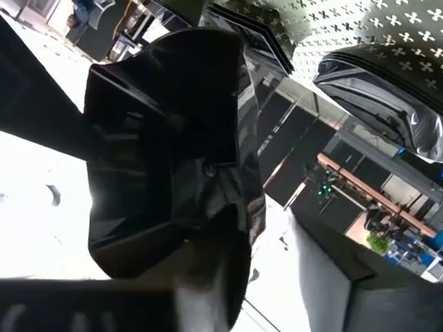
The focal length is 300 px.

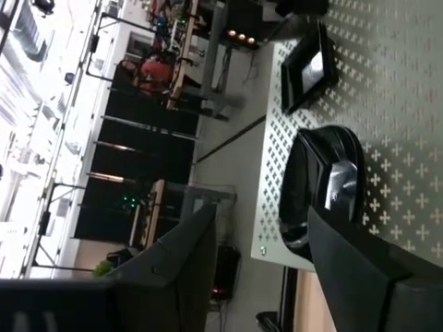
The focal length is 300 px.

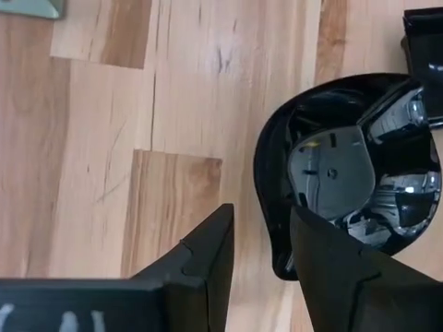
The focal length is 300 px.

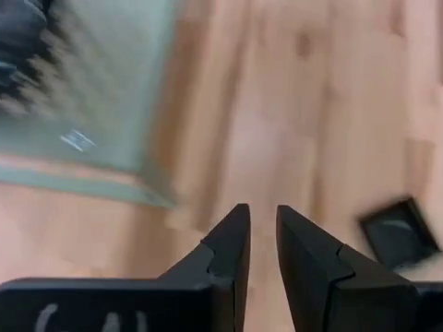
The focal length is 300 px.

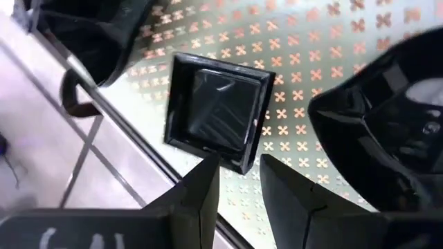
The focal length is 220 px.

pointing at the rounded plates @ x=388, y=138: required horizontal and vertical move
0.069 meters to the right and 0.013 meters up
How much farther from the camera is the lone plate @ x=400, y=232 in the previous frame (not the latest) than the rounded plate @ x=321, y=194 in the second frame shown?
0.088 meters
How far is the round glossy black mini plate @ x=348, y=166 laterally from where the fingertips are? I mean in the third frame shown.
0.039 meters to the right
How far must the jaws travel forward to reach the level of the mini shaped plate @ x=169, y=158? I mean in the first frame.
Approx. 0.026 meters
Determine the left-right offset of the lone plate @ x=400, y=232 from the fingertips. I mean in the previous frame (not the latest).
0.143 meters to the right
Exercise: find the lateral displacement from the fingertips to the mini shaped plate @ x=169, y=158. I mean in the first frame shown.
0.041 meters to the left
